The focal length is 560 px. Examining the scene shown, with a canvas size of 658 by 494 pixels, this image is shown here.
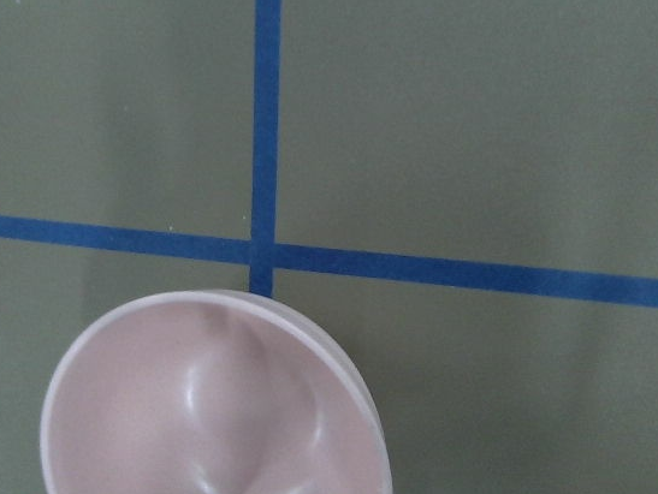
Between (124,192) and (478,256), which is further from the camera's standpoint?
(124,192)

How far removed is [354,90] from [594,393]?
0.464ft

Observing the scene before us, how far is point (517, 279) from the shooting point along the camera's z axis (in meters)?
0.205

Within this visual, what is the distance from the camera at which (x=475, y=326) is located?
21.1 cm

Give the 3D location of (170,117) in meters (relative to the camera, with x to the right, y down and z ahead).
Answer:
(-0.064, -0.053, 0.222)

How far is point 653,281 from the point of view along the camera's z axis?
7.73 inches

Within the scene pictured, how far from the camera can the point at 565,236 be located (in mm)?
200

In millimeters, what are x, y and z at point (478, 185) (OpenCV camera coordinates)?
(54, -22, 203)

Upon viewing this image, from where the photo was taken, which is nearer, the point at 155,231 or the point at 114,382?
the point at 114,382

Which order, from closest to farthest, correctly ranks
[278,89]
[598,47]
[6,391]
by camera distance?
[598,47]
[278,89]
[6,391]

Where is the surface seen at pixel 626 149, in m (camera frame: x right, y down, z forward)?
(0.101, -0.033, 0.192)

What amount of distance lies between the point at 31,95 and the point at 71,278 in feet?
0.265

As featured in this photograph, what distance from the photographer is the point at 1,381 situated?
258mm

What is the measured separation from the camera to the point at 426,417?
0.719 ft

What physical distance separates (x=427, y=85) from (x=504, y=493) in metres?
0.157

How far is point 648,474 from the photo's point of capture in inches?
8.11

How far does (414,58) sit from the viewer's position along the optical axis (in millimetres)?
201

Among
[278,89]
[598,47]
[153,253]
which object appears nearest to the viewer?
[598,47]

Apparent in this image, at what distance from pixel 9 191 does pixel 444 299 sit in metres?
0.194

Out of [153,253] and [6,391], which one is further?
[6,391]

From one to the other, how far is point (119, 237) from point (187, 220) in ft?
0.106

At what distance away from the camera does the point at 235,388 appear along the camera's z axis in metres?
0.223

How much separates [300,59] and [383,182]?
56 mm
